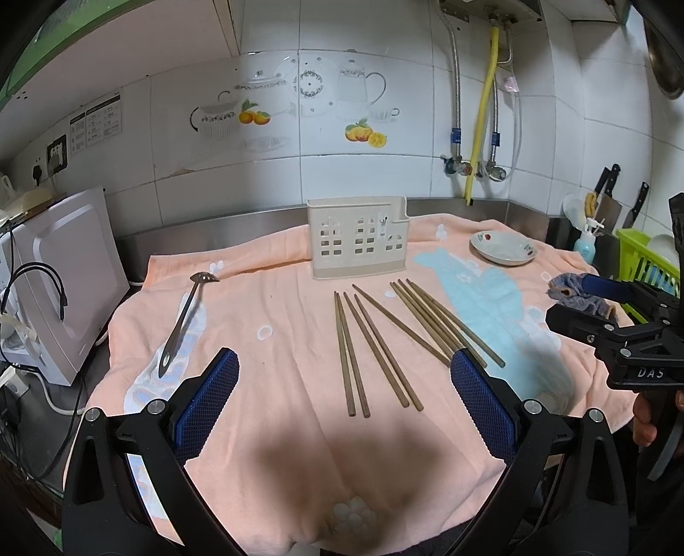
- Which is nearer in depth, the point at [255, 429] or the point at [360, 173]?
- the point at [255, 429]
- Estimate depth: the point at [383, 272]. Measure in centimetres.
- 51.6 centimetres
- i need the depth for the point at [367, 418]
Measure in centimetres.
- 24.0 centimetres
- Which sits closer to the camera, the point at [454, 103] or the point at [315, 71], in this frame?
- the point at [315, 71]
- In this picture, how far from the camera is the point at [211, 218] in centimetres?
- 49.3 centimetres
